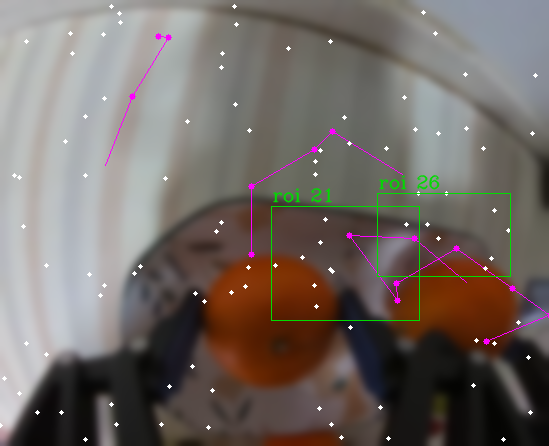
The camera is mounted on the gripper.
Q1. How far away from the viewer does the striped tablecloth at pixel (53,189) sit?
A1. about 0.135 m

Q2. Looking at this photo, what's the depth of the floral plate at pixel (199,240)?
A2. about 0.135 m

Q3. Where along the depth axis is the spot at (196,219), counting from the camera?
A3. about 0.136 m

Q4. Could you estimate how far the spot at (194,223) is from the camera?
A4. about 0.135 m

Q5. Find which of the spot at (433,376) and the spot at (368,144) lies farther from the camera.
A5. the spot at (368,144)

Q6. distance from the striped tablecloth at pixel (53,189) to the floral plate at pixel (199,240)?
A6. about 0.119 m

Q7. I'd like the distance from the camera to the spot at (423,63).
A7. about 0.146 m

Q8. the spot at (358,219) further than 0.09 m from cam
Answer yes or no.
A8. yes

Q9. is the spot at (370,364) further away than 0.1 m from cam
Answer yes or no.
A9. no

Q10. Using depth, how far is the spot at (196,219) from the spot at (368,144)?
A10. about 0.127 m

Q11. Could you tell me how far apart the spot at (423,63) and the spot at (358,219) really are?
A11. about 0.131 m

